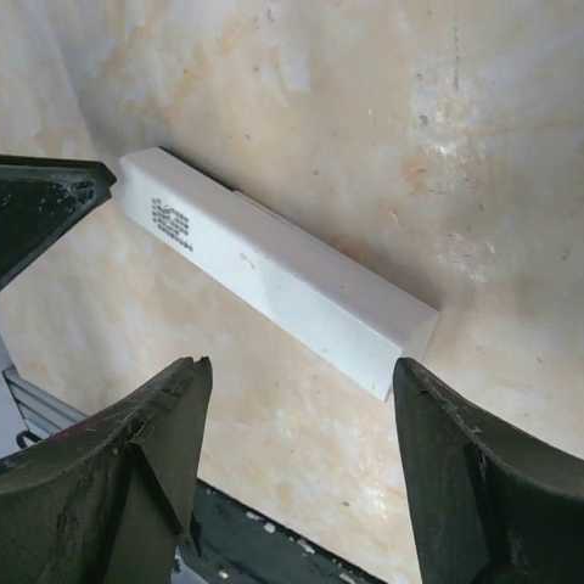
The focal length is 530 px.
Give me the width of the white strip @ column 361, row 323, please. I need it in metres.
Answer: 0.034
